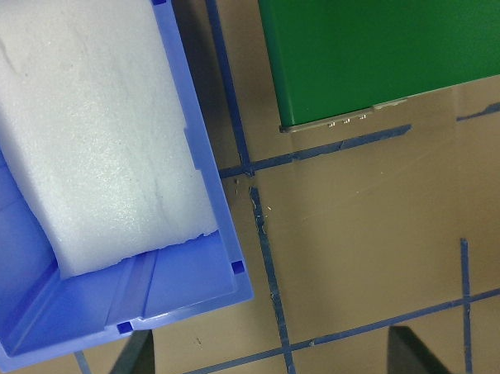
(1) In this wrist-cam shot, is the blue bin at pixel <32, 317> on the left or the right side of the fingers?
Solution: Left
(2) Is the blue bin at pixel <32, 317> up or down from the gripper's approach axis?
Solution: Down
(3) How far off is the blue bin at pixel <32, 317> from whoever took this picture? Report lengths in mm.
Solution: Roughly 323 millimetres
